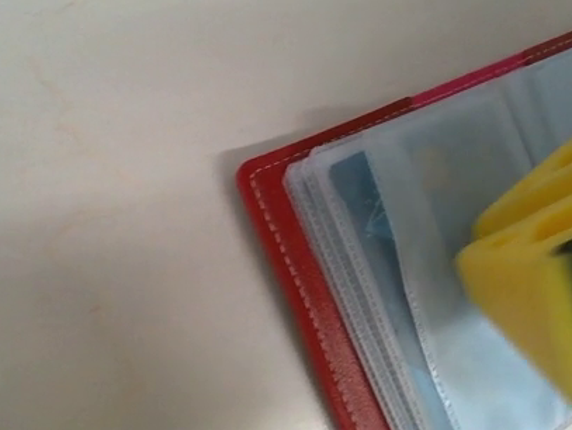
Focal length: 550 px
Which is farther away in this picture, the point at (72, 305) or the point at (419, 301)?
The farther one is the point at (419, 301).
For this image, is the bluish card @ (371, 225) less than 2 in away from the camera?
no
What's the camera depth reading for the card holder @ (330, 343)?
Estimated at 5.6 in.
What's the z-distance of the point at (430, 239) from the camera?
I'd estimate 5.9 in.
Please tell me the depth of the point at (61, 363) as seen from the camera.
It's 4.9 in away.
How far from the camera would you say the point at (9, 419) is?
Around 4.7 in.
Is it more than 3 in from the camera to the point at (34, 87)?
yes
